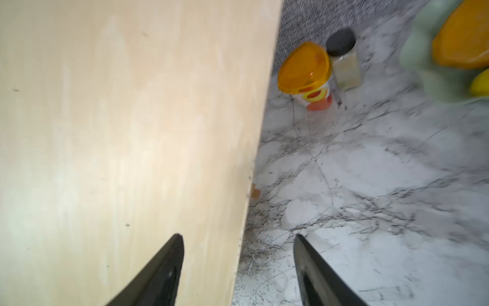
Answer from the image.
The axial distance from the jaws to the orange lid located at <304, 69> is 0.270 meters.
In gripper coordinates, the offset from the fingertips to the black lid located at <341, 42> is 0.169 meters to the right, 0.108 meters up and 0.266 meters forward.
Aligning the claw with the orange lid located at <304, 69> in the tool frame takes 0.116 meters to the right and 0.070 meters up.
